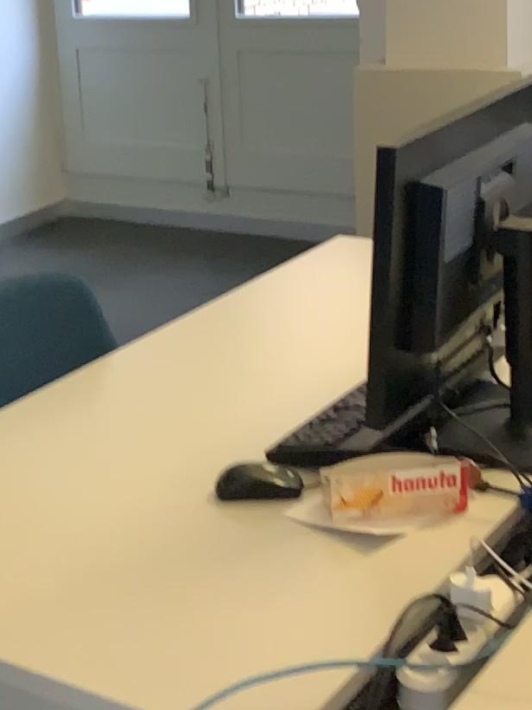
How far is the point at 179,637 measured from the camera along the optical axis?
4.83 ft

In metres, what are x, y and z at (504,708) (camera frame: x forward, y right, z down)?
(1.33, 0.22, 0.33)

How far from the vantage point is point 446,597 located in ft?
5.08

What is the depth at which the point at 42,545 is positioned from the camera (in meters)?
1.68

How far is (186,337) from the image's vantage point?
2.37 m

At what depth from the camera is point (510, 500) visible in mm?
1742

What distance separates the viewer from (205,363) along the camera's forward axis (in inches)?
88.6

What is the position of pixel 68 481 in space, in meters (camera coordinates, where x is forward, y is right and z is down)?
(1.85, -0.26, 0.17)

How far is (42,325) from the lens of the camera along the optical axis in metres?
2.26

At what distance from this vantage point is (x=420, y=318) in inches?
68.7

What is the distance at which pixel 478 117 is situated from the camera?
1.86 meters
